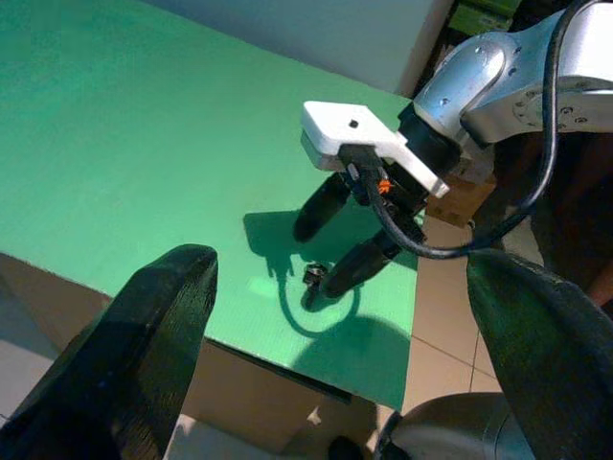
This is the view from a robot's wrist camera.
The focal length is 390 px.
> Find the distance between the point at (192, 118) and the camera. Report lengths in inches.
The point at (192, 118) sits about 17.2 inches away.
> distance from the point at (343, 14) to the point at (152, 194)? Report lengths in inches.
Straight line: 14.7 inches.
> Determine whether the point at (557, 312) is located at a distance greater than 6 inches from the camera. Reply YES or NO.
NO
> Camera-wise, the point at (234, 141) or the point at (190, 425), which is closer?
The point at (234, 141) sits closer.
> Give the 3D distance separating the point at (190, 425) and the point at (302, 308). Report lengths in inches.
Close to 22.0 inches.
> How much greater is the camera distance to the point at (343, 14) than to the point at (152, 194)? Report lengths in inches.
7.2 inches more distance.
